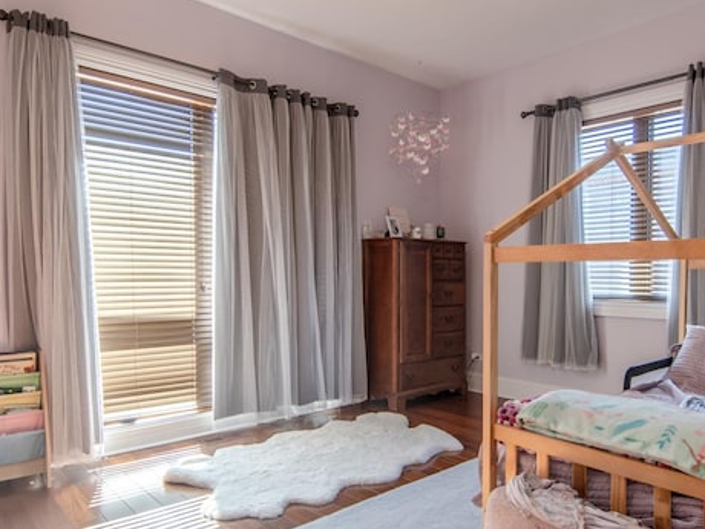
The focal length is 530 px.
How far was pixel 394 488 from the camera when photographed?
2405 millimetres

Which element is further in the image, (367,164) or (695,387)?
(367,164)

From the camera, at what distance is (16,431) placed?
8.23 ft

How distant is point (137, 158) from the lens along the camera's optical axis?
315cm

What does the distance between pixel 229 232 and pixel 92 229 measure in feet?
2.39

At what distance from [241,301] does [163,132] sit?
1109 mm

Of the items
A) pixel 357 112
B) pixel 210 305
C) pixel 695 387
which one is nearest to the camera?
pixel 695 387

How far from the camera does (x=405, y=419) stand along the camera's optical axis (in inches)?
136

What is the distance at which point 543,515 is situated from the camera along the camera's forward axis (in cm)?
124

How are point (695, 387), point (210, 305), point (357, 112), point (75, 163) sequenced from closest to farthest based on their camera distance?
point (695, 387) → point (75, 163) → point (210, 305) → point (357, 112)

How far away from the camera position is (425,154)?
435 cm

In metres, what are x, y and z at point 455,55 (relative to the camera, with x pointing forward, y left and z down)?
(4.00, -0.79, -1.58)

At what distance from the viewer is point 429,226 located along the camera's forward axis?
14.2 feet

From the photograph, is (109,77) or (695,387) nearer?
(695,387)

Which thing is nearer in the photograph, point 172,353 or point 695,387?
point 695,387

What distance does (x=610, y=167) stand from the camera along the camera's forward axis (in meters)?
3.54

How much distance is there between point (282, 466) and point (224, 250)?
133 centimetres

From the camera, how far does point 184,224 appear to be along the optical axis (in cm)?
332

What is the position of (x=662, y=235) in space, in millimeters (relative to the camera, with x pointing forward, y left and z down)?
(3244, -1981, -186)

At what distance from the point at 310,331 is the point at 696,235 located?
248cm

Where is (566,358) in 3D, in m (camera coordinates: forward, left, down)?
(3.64, -1.52, 0.66)

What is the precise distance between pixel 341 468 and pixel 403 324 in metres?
1.39

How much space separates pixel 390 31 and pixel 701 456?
10.7 feet
